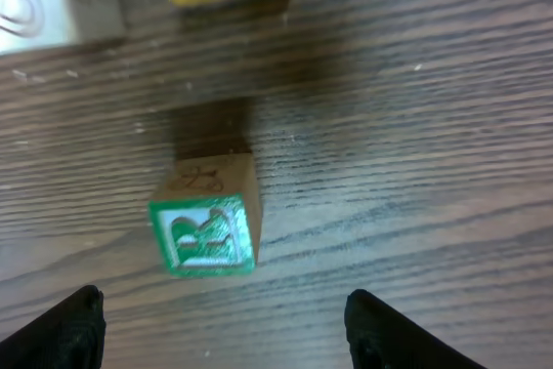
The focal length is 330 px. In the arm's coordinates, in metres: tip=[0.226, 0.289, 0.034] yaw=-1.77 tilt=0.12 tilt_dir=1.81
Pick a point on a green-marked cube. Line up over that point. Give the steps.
Green-marked cube: pixel (205, 228)
Where the gripper would land: (236, 274)
Offset right in the picture ≈ -0.009 m
Offset up in the picture ≈ 0.018 m
Picture right, in the arm's axes = (cos(yaw), sin(yaw)) = (cos(-1.77), sin(-1.77)) = (-0.198, -0.980)
Picture up, in the arm's axes = (-sin(yaw), cos(yaw)) = (0.980, -0.198)
Move = offset right × picture right + offset up × picture up = -0.009 × (-0.198, -0.980) + 0.018 × (0.980, -0.198) = (0.019, 0.005) m
Goal = tip + move = (0.226, 0.289) + (0.019, 0.005) = (0.245, 0.294) m
Length of the move = √(0.019² + 0.005²) = 0.01965 m
Lined up before moving (within 0.02 m)? 0.01965 < 0.02, so yes
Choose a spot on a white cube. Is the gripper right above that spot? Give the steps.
White cube: pixel (15, 24)
Where the gripper would land: (236, 274)
Offset right in the picture ≈ -0.054 m
Offset up in the picture ≈ 0.073 m
Picture right, in the arm's axes = (cos(yaw), sin(yaw)) = (cos(-1.77), sin(-1.77)) = (-0.198, -0.980)
Picture up, in the arm's axes = (-sin(yaw), cos(yaw)) = (0.980, -0.198)
Move = offset right × picture right + offset up × picture up = -0.054 × (-0.198, -0.980) + 0.073 × (0.980, -0.198) = (0.082, 0.038) m
Goal = tip + move = (0.226, 0.289) + (0.082, 0.038) = (0.308, 0.327) m
Length of the move = √(0.082² + 0.038²) = 0.090 m
Lined up (within 0.02 m)? 0.090 ≥ 0.02, so no
